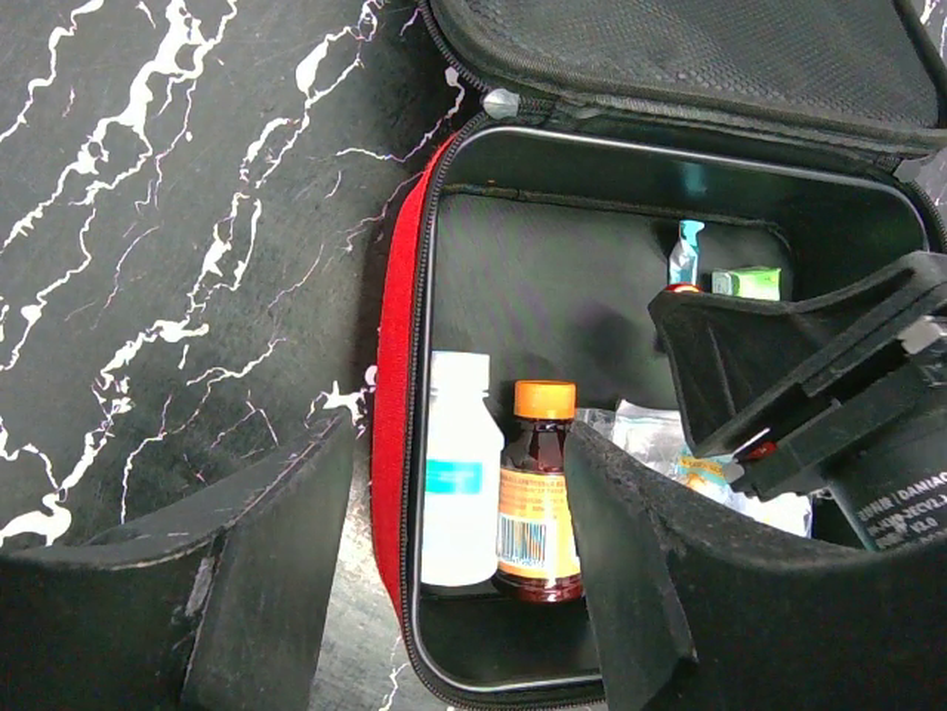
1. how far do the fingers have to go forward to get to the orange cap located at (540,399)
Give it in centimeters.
Approx. 7.6 centimeters.
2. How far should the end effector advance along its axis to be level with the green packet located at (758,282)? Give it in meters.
Roughly 0.149 meters.
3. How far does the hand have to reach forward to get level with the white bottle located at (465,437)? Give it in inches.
About 2.1 inches, forward only.
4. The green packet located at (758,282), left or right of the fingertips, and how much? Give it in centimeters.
Just about 15.8 centimeters right.
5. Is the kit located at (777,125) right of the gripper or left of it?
Looks like right.
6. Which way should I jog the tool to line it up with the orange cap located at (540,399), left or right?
The orange cap located at (540,399)? right.
